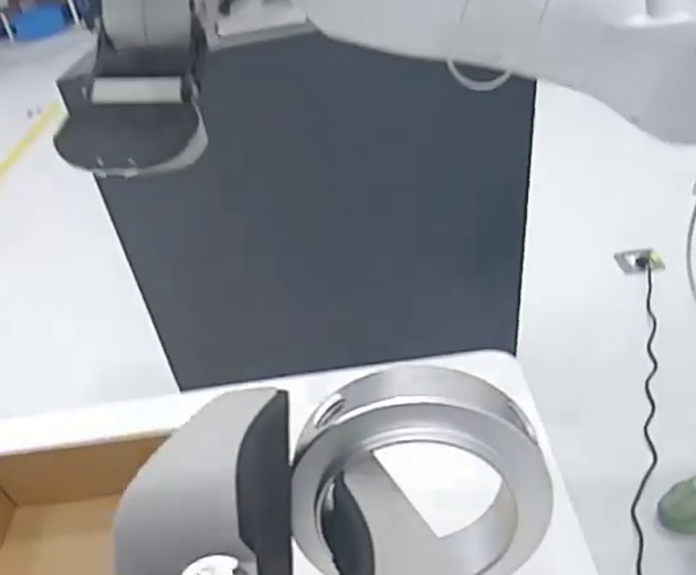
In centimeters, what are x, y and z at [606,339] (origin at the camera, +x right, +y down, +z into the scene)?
(70.9, 14.0, 178.9)

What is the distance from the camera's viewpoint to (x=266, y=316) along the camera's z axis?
4.263ft

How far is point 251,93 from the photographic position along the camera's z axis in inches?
42.02

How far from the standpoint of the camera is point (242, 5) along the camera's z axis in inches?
14.66

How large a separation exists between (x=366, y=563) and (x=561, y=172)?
2.758 metres

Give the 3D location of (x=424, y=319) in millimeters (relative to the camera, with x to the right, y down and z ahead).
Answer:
(156, 65, 1329)

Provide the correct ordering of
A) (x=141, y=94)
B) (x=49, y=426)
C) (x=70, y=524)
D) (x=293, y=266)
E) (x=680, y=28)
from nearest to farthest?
(x=141, y=94) < (x=680, y=28) < (x=70, y=524) < (x=49, y=426) < (x=293, y=266)

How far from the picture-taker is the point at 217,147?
1.109 m

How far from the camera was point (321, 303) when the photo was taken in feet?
4.232

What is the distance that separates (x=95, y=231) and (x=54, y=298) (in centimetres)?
50.5

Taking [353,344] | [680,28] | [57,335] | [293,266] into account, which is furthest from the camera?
[57,335]

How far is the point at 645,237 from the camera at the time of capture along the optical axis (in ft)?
7.217

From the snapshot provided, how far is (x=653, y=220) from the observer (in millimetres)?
2289

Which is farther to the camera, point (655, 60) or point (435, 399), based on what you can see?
point (655, 60)

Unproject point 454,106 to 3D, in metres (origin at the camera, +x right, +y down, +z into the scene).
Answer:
(0.167, -0.277, 1.104)

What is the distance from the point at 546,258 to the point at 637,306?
36.4cm

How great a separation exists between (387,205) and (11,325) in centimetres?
167.3

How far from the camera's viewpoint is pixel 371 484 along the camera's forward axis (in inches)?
4.58

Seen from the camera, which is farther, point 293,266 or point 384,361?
point 384,361

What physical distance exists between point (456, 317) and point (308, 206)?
384 mm

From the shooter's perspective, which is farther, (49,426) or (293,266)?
(293,266)

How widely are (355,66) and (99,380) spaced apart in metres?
1.277

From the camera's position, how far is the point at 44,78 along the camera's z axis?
5303 millimetres
